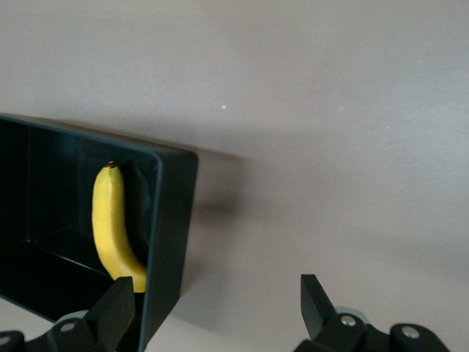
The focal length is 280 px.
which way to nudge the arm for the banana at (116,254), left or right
left
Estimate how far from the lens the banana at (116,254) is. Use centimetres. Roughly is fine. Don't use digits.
thirty-eight centimetres
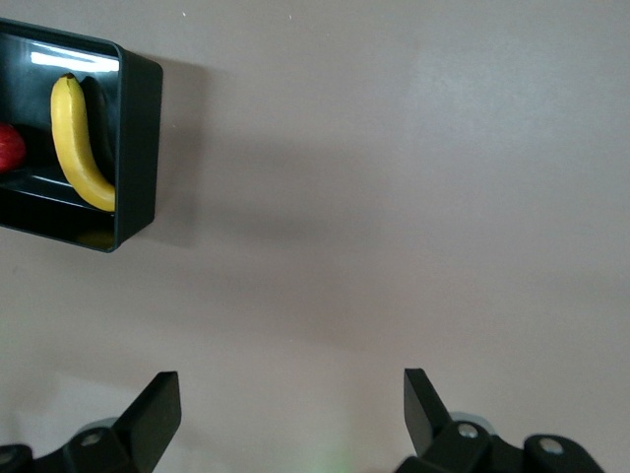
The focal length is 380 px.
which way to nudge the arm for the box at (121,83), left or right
left
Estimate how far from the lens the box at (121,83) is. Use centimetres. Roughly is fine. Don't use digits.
forty-one centimetres
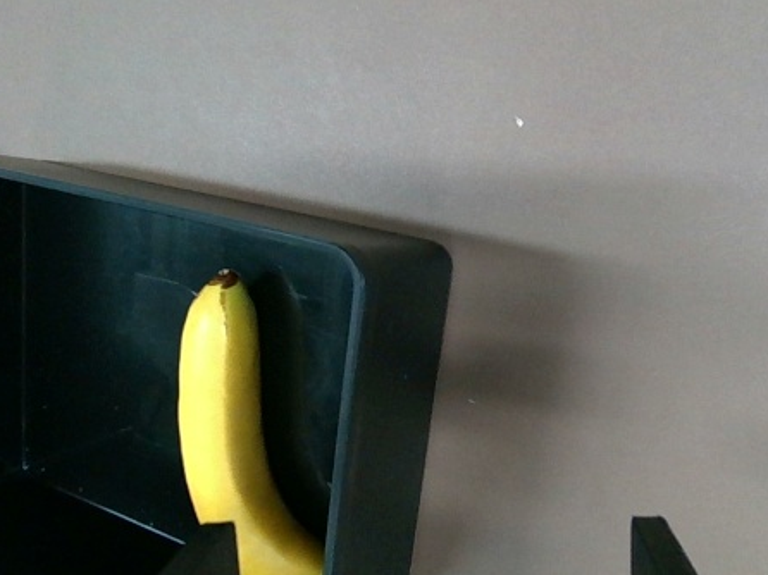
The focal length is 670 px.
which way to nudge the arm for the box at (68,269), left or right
left
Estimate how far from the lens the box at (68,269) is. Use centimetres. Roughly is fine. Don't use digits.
forty-two centimetres
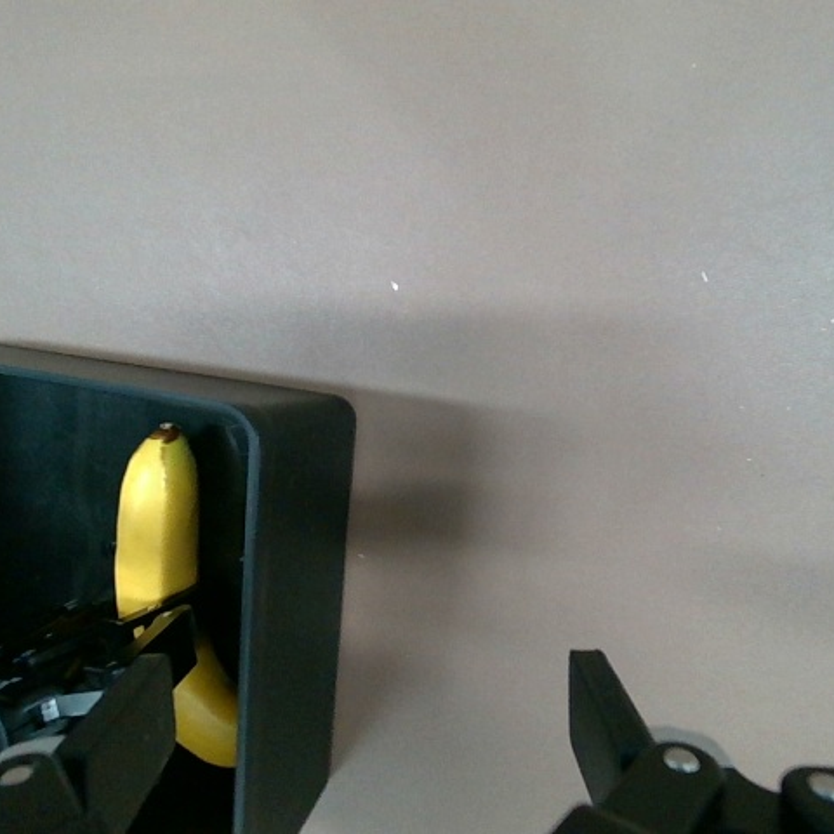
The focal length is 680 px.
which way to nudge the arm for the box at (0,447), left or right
left
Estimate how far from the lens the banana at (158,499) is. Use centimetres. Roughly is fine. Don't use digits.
thirty-three centimetres
